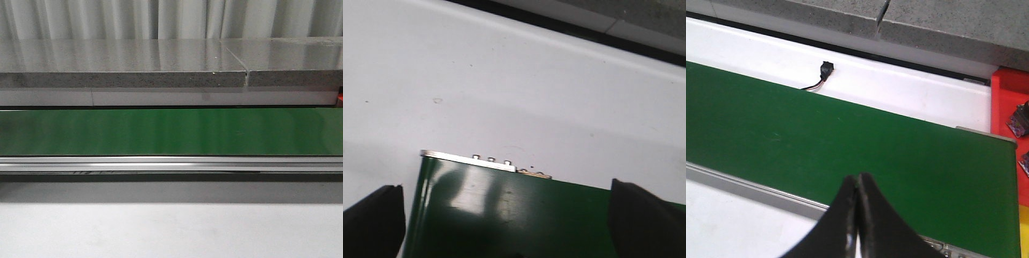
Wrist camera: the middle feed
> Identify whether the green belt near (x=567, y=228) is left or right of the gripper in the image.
It's right for the green belt near (x=567, y=228).
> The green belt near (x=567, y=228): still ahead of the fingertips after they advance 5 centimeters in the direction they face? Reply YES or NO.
YES
